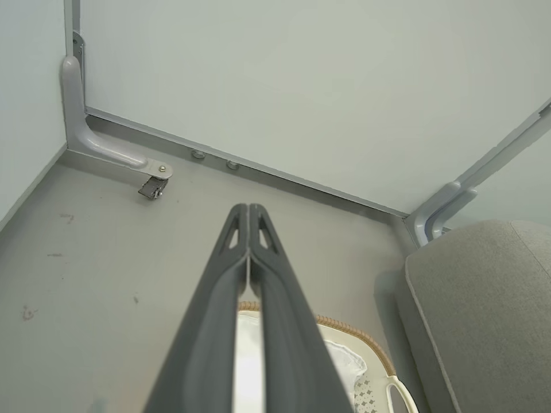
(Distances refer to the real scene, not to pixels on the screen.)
Straight-line distance, point column 500, row 58 to point column 166, row 106?
Answer: The actual distance between point column 500, row 58 and point column 166, row 106 is close to 26.4 in.
Straight-line distance, point column 179, row 154 to point column 295, row 137?
Answer: The actual distance between point column 179, row 154 and point column 295, row 137 is close to 12.1 in.
Straight-line distance, point column 347, row 330 to point column 14, row 391?
Answer: The actual distance between point column 347, row 330 and point column 14, row 391 is close to 18.2 in.
the depth at point column 347, row 330?
Answer: Seen from the camera, point column 347, row 330 lies at a depth of 17.3 in.
How far back from the lens is point column 495, row 74?
Answer: Point column 495, row 74 is at a depth of 22.8 in.
Please identify which of point column 179, row 154 and point column 14, row 391 is nearest the camera.
Answer: Measured from the camera, the closer of point column 179, row 154 and point column 14, row 391 is point column 14, row 391.
Camera-to-point column 166, row 106 range?
Answer: The camera's distance to point column 166, row 106 comes out to 22.8 in.
